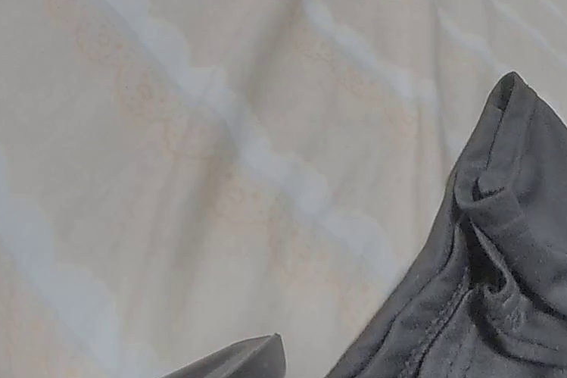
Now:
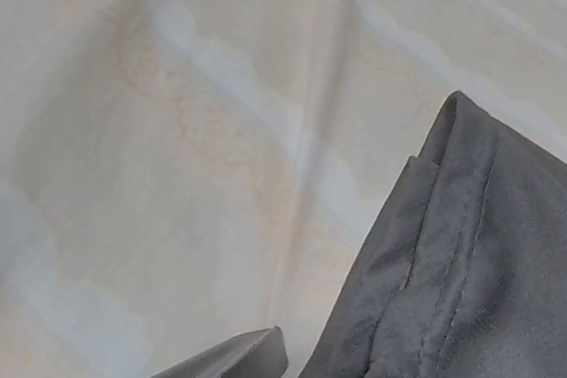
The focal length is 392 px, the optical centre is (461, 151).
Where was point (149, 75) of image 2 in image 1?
[312, 41]
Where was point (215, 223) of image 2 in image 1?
[364, 133]
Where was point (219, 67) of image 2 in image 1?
[355, 43]
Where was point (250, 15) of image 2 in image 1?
[367, 11]
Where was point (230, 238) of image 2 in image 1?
[374, 143]
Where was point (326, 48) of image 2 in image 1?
[417, 39]
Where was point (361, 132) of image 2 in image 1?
[443, 94]
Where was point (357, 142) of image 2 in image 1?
[441, 100]
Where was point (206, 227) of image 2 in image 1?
[359, 135]
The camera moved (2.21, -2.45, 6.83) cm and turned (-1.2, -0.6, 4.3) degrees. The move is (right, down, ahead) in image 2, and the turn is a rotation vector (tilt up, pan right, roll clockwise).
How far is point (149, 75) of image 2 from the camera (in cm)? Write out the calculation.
Same point in image 1: (312, 41)
Lens distortion: too large to triangulate
Depth ~ 9.2 cm
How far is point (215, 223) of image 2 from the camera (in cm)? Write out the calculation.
Same point in image 1: (364, 133)
Lens distortion: too large to triangulate
Depth ~ 8.4 cm
